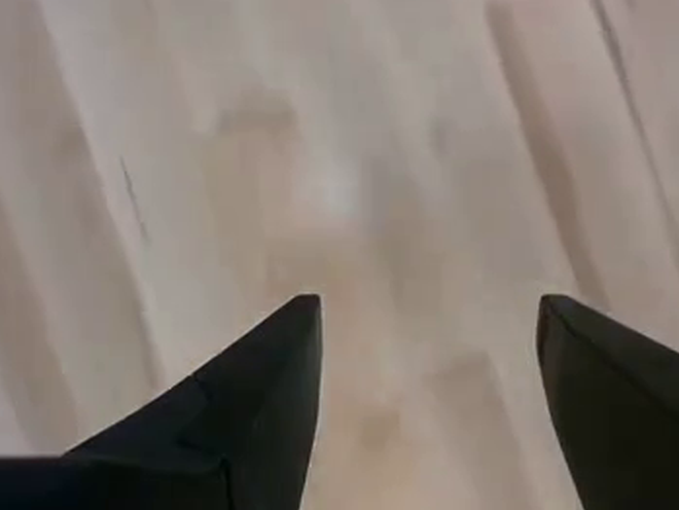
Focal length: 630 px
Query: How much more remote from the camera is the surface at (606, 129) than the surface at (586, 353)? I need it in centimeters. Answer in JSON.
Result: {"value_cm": 16.5}
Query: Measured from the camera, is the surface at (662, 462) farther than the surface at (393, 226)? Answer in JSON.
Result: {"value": false}
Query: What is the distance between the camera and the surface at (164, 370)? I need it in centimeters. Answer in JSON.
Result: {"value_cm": 28.3}
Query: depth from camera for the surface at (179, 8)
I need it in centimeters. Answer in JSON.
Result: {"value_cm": 26.9}
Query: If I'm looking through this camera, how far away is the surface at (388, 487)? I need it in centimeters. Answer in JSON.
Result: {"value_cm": 27.5}
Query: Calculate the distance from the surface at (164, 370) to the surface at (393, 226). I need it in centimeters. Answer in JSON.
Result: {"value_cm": 11.7}
